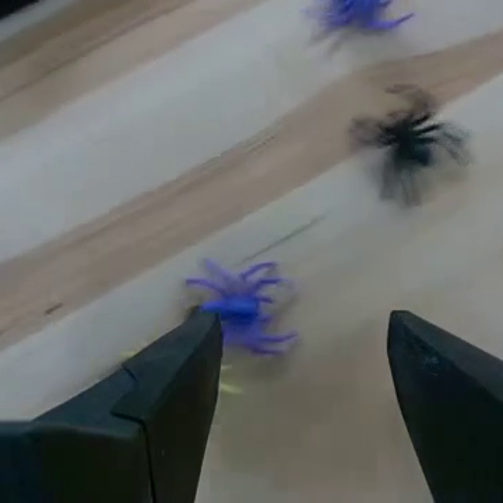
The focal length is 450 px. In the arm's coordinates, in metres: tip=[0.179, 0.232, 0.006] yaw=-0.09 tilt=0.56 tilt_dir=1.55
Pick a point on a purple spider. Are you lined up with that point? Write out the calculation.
Purple spider: at (242, 302)
Where the gripper would land: (308, 336)
Offset right in the picture ≈ -0.018 m
Offset up in the picture ≈ 0.009 m
Picture right, in the arm's axes = (cos(yaw), sin(yaw)) = (cos(-0.09), sin(-0.09)) = (0.996, -0.090)
Picture up, in the arm's axes = (-sin(yaw), cos(yaw)) = (0.090, 0.996)
Move = offset right × picture right + offset up × picture up = -0.018 × (0.996, -0.090) + 0.009 × (0.090, 0.996) = (-0.017, 0.011) m
Target = tip + move = (0.179, 0.232) + (-0.017, 0.011) = (0.162, 0.243) m
Length of the move = √((-0.017)² + 0.011²) = 0.02025 m
Lined up (within 0.02 m)? 0.02025 ≥ 0.02, so no
